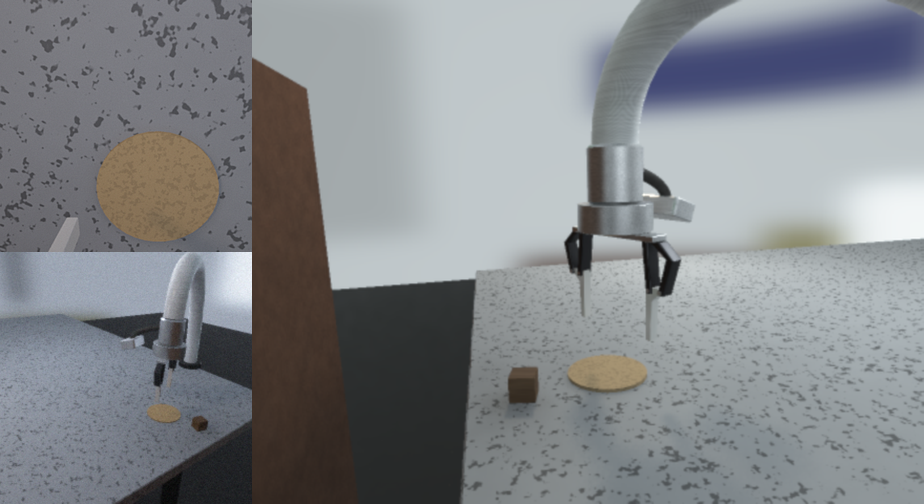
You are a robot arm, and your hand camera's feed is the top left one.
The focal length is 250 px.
Query: distance camera the coaster at (157, 186)
I need it in inches. Digits only.
Result: 7.3
Query: How far is the surface at (197, 45) from me, looking through this camera in inches? Digits only.
Result: 6.3
Query: Can you estimate how far the surface at (147, 225) is from the surface at (209, 248) in inches? Digits only.
Result: 2.2
Query: Report the depth value at the surface at (209, 248). I need it in inches. Digits only.
Result: 7.9
Query: dist the surface at (174, 206) to the coaster at (157, 186) in inches? Digits only.
Result: 0.8
